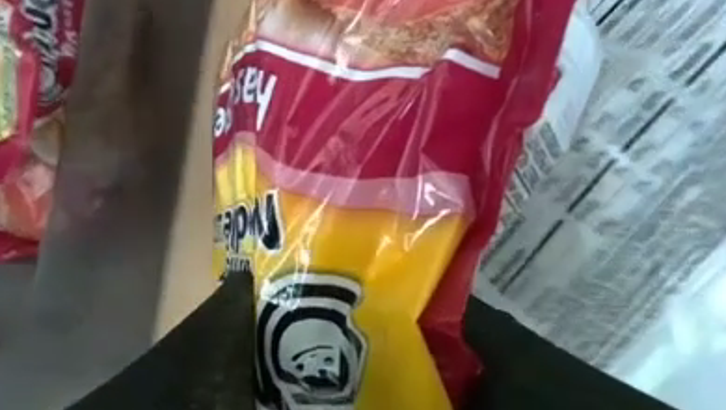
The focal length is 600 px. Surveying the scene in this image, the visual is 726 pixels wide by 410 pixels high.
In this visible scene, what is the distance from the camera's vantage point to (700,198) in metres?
0.123

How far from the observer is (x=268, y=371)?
9.1 cm

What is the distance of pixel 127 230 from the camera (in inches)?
7.64

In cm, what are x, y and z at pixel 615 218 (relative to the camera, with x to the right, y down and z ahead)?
(4.9, 0.3, 12.7)

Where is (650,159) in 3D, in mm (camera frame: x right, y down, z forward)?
(56, -9, 128)

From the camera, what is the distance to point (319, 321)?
92 mm

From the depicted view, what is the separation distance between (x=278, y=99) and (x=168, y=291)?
0.122 m

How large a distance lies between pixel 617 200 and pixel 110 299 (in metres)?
0.153

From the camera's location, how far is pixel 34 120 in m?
0.143

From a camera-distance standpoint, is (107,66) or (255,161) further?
(107,66)

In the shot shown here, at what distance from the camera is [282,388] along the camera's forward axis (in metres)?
0.091

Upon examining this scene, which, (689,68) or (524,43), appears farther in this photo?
(689,68)

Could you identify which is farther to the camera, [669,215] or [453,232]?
[669,215]

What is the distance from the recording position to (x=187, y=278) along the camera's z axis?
0.200m

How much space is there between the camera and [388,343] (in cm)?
8.8

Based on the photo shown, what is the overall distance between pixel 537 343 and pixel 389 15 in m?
0.053

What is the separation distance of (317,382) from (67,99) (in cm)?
11.5

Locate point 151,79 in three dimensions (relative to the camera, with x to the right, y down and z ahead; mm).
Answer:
(-72, -43, 196)

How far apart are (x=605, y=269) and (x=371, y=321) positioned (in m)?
0.060

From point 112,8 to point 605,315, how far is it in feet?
0.509

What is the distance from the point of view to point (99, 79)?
0.563 ft

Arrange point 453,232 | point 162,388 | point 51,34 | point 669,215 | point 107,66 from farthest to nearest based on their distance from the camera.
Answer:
point 107,66 > point 51,34 > point 669,215 > point 453,232 > point 162,388

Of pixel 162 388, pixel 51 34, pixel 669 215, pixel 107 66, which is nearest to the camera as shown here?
pixel 162 388
